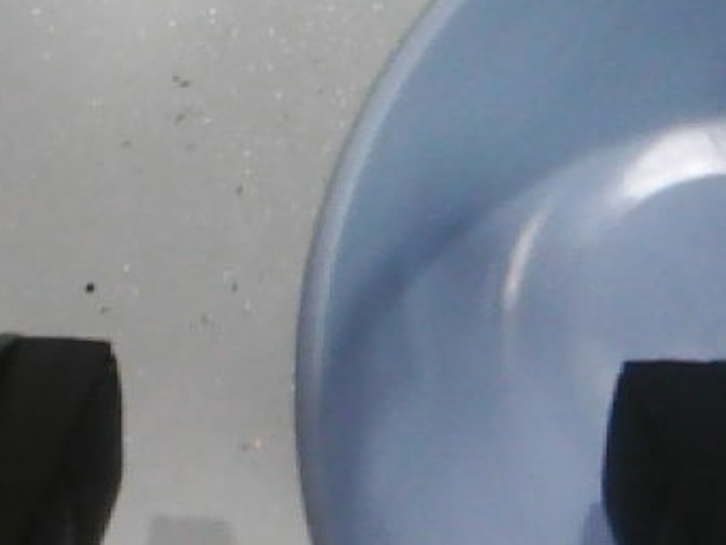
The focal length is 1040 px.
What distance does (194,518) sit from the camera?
0.584ft

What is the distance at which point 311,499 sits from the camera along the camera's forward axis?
121 mm

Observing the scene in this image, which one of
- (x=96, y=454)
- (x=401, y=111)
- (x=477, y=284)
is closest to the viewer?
(x=96, y=454)

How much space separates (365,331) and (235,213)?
50 millimetres

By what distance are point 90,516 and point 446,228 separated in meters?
0.07

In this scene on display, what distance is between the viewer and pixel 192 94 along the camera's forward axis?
178 millimetres

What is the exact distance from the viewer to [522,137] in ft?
0.52

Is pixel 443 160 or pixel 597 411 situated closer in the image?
pixel 443 160

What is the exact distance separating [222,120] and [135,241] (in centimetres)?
2.5

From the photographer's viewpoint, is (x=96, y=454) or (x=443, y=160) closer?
(x=96, y=454)

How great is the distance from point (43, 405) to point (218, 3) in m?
0.10

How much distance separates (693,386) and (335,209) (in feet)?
0.15

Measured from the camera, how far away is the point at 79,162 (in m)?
0.18

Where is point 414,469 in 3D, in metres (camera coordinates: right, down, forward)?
(0.007, 0.027, 0.147)

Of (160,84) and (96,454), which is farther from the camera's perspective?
(160,84)

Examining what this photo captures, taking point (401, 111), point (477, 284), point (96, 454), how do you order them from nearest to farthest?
point (96, 454) < point (401, 111) < point (477, 284)

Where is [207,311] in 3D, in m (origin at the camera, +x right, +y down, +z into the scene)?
(-0.026, 0.007, 0.178)

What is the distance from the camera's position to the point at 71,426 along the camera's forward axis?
9.8 centimetres

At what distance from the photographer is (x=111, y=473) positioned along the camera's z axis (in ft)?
0.37

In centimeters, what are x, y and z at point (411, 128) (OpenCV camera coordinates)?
(0.6, -1.8, 13.1)

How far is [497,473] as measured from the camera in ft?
0.53

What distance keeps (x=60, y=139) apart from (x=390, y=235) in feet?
0.23

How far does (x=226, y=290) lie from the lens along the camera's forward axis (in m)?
0.18
